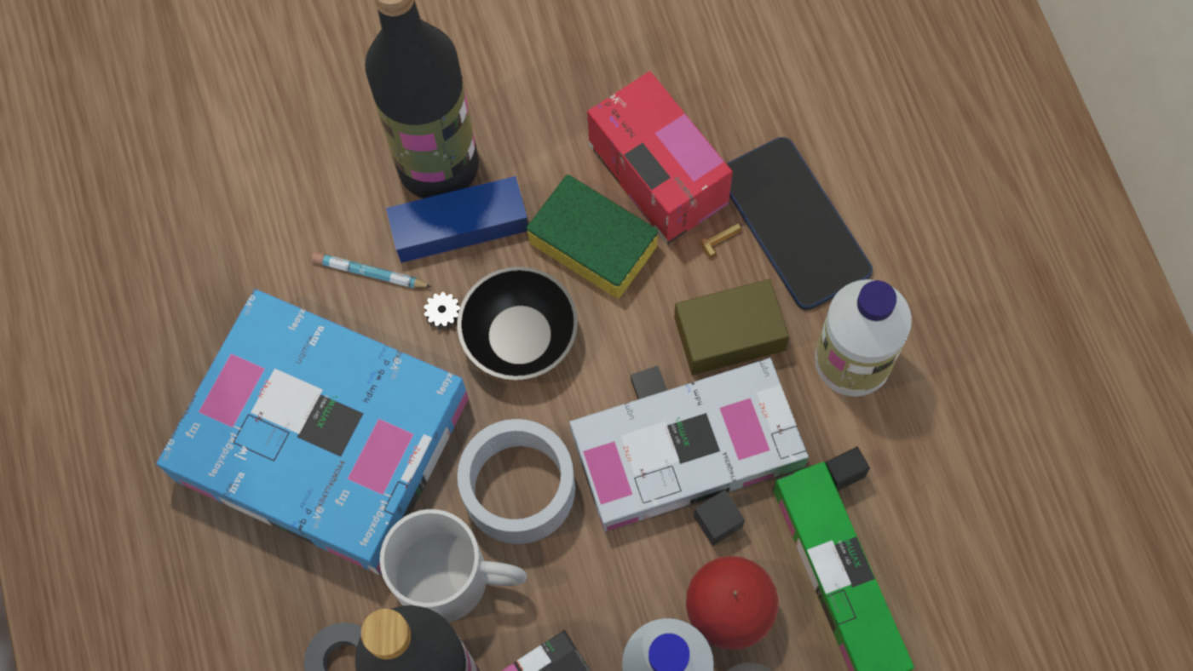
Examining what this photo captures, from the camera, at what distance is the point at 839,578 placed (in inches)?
51.46

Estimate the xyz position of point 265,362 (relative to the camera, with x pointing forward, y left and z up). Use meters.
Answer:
(1.360, 0.280, -0.023)

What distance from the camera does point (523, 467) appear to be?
1384 millimetres

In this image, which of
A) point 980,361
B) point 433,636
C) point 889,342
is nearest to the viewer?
point 433,636

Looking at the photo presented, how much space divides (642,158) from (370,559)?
41.5 centimetres

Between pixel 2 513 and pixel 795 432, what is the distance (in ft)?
2.23

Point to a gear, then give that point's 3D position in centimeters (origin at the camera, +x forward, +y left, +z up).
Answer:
(440, 306), at (142.5, 13.8, 2.6)

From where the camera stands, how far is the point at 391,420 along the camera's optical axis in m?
1.34

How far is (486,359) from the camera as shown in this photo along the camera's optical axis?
140.1 cm

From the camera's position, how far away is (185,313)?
4.719ft

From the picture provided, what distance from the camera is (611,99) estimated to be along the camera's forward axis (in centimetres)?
142.2

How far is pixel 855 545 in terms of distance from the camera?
1.32 m

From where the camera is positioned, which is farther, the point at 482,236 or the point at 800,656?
the point at 482,236

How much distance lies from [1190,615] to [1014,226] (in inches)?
14.50

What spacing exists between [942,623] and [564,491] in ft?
1.09

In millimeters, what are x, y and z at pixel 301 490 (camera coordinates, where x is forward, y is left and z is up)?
(1322, 242, -127)

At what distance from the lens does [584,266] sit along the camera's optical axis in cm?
141.1

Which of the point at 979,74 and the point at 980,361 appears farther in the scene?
the point at 979,74
